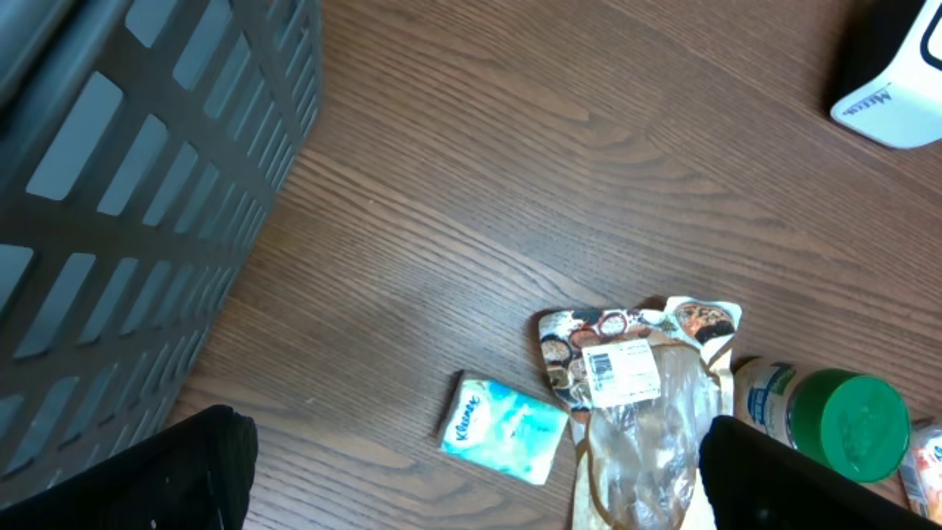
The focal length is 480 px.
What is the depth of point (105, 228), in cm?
12.7
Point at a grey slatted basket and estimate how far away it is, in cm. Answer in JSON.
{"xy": [162, 89], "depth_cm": 12.4}
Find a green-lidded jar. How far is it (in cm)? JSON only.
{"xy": [832, 411], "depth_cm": 28.8}
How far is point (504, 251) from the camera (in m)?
0.348
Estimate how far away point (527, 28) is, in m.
0.362
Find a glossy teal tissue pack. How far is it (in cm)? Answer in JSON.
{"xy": [502, 427], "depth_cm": 30.9}
